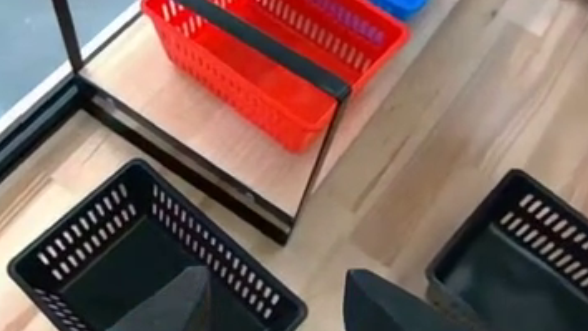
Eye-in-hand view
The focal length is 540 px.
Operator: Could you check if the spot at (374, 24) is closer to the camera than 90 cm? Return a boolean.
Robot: true
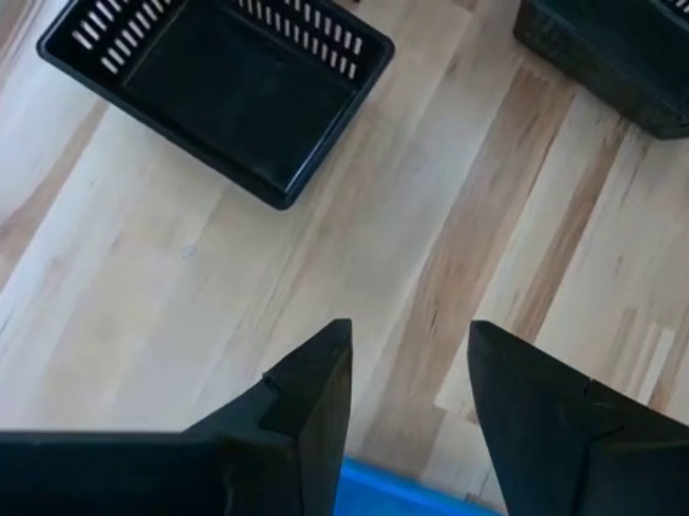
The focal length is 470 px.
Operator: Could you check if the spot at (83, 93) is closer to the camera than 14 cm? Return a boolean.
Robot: false
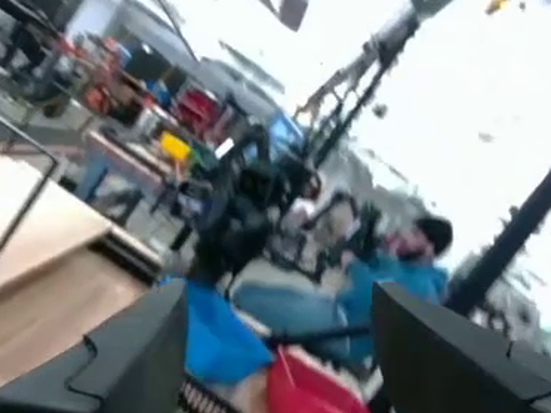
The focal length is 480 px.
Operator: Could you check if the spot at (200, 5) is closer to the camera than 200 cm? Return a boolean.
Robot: false
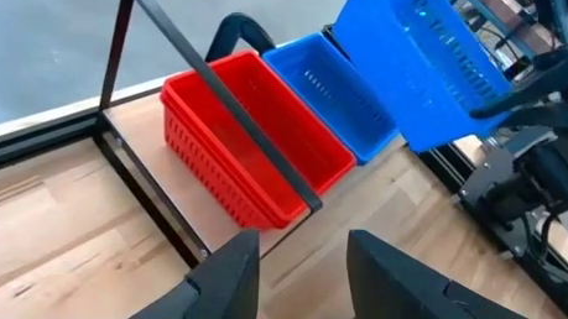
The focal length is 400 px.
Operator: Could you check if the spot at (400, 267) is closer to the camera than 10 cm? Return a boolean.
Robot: true
